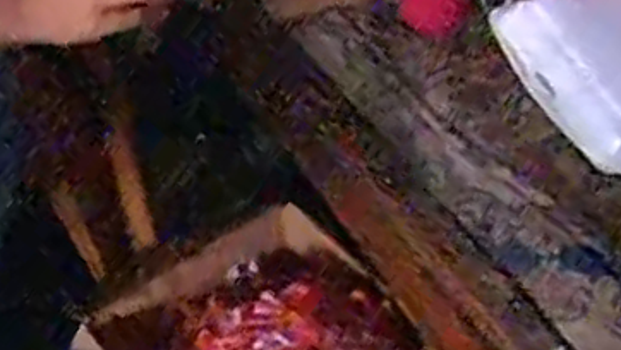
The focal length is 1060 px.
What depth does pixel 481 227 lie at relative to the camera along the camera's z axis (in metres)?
0.837

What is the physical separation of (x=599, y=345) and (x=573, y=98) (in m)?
0.183

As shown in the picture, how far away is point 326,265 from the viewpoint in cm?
106.2

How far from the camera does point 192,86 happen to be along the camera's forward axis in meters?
0.997

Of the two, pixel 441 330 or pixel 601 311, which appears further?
pixel 441 330

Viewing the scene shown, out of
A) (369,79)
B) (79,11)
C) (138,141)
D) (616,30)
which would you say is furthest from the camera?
(138,141)

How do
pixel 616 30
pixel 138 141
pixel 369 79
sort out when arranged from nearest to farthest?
pixel 616 30 → pixel 369 79 → pixel 138 141

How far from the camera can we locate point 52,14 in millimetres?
745

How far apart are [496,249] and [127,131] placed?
0.395 m

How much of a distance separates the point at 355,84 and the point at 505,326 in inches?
9.57

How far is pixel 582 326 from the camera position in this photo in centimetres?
75.6

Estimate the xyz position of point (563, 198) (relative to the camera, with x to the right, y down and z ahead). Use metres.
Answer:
(0.191, 0.017, 0.802)

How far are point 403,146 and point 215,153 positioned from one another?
22.6cm

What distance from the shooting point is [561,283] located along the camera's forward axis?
778 mm

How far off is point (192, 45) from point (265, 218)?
0.197 m

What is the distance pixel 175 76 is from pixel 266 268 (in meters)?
0.220

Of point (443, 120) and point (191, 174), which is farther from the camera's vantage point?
point (191, 174)

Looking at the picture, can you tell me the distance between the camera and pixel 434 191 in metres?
0.865

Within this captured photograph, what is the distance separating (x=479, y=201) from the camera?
83.9cm

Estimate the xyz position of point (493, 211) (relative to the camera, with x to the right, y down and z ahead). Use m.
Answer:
(0.143, 0.029, 0.831)

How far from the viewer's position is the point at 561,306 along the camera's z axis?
2.547 feet

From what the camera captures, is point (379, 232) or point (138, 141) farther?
point (138, 141)

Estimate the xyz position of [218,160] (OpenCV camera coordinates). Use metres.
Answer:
(-0.090, -0.015, 1.038)
